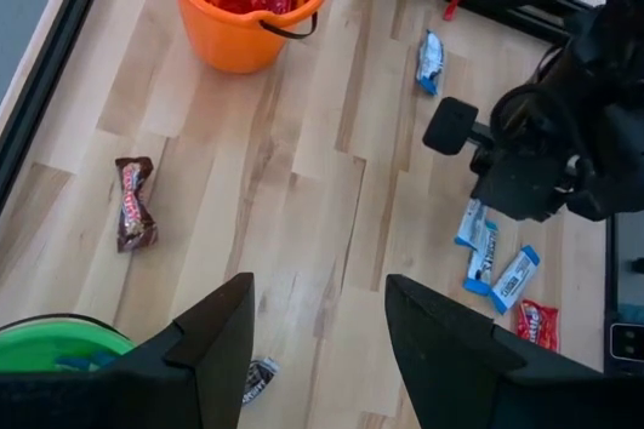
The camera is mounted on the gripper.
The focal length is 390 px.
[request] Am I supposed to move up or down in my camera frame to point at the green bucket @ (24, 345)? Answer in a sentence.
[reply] It's down.
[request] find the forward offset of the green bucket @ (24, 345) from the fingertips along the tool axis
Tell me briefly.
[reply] Still 0.13 meters.
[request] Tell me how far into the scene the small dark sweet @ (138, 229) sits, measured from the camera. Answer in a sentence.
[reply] I'd say 0.39 meters.
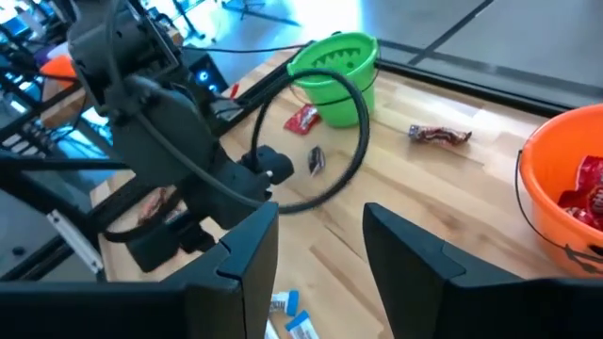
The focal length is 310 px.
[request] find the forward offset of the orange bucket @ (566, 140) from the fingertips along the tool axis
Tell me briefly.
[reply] Still 0.22 meters.
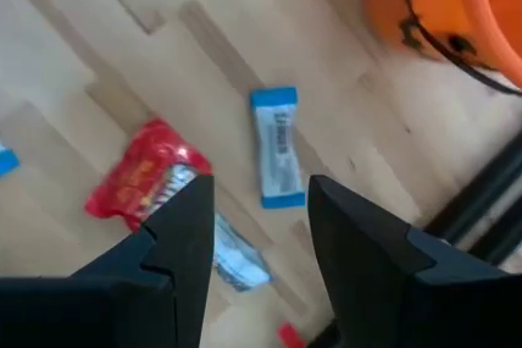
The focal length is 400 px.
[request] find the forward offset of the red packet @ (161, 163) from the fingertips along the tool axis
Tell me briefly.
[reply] Still 0.15 meters.
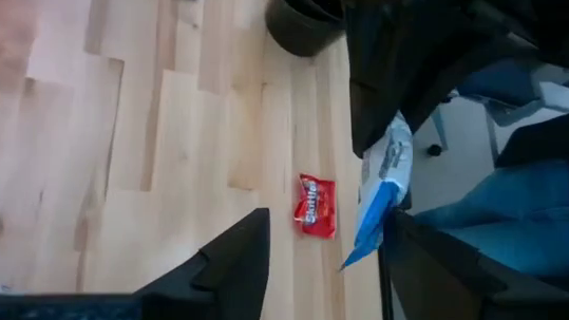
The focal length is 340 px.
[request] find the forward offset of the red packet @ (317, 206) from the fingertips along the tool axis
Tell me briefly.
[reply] Still 0.32 meters.
